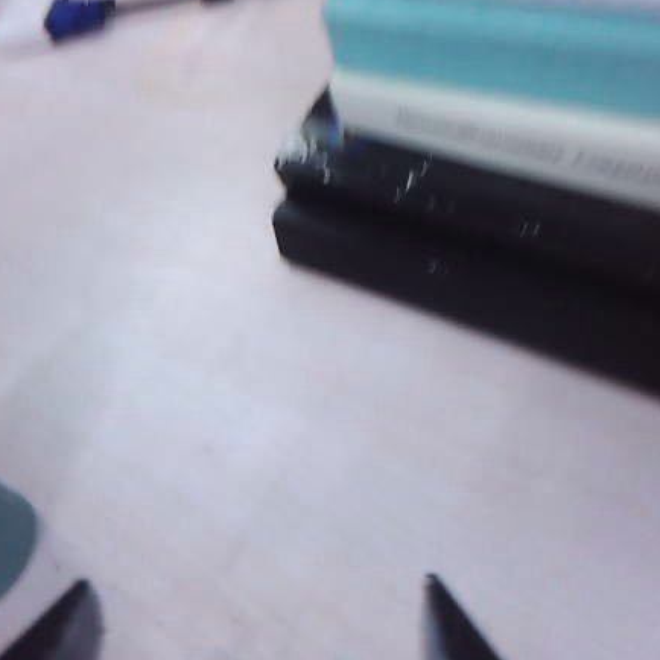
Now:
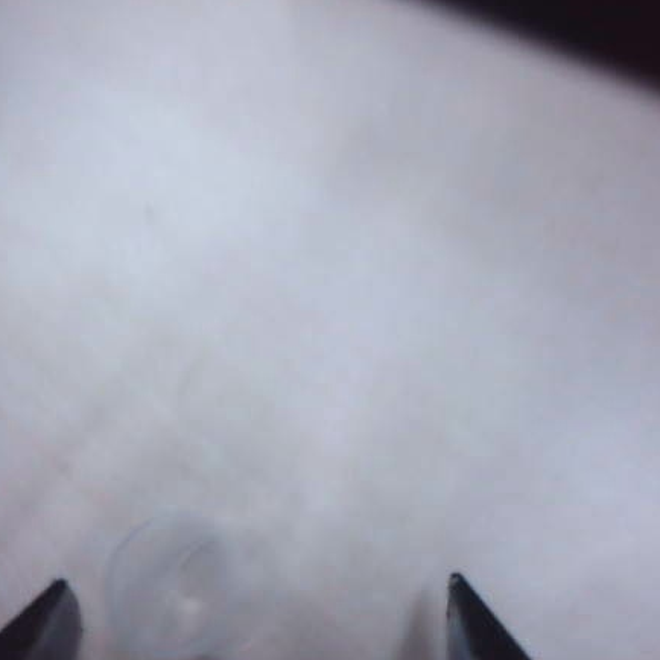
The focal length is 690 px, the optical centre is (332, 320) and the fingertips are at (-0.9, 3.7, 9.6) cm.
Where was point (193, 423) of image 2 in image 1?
[237, 588]
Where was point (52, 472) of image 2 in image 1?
[151, 626]
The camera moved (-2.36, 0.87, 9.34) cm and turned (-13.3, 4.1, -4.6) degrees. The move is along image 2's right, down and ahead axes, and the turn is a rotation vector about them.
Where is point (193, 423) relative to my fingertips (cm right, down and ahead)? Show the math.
Match in image 1: (237, 588)
Lens distortion: small
Corrected for the turn = (237, 588) rotated by (13.3, -4.1, 4.6) degrees = (179, 409)
Parallax in x = 179 - 193 = -14 px
Pixels from centre = 179 - 332 = -153 px
Depth = (focal length × move right - pixels from centre × move ahead) / parallax = (690 × (-2.36) - (-153) × 9.34) / (-14) = (-1628.4 - (-1429.02)) / (-14) = -199.38 / (-14) = 14.2 cm
Right of the camera = (x - centre x) × depth / focal length = (193 - 332) × 14.2 / 690 = -2.9 cm
Down from the camera = (y - centre y) × depth / focal length = (423 - 320) × 14.2 / 690 = 2.1 cm
From the fingertips = (right, down, depth) - fingertips = (-2.9, 2.1, 14.2) - (-0.9, 3.7, 9.6) = (-2.0, -1.6, 4.6) cm
Would closing now pinch that exact spot? no
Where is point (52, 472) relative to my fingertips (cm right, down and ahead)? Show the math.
Match in image 1: (151, 626)
Lens distortion: small
Corrected for the turn = (151, 626) rotated by (13.3, -4.1, 4.6) degrees = (95, 438)
Parallax in x = 95 - 52 = 43 px
Pixels from centre = 95 - 332 = -237 px
Depth = (focal length × move right - pixels from centre × move ahead) / parallax = (690 × (-2.36) - (-237) × 9.34) / 43 = (-1628.4 - (-2213.58)) / 43 = 585.18 / 43 = 13.6 cm
Right of the camera = (x - centre x) × depth / focal length = (52 - 332) × 13.6 / 690 = -5.5 cm
Down from the camera = (y - centre y) × depth / focal length = (472 - 320) × 13.6 / 690 = 3.0 cm
From the fingertips = (right, down, depth) - fingertips = (-5.5, 3.0, 13.6) - (-0.9, 3.7, 9.6) = (-4.6, -0.7, 4.0) cm
Would closing now pinch that exact spot? no
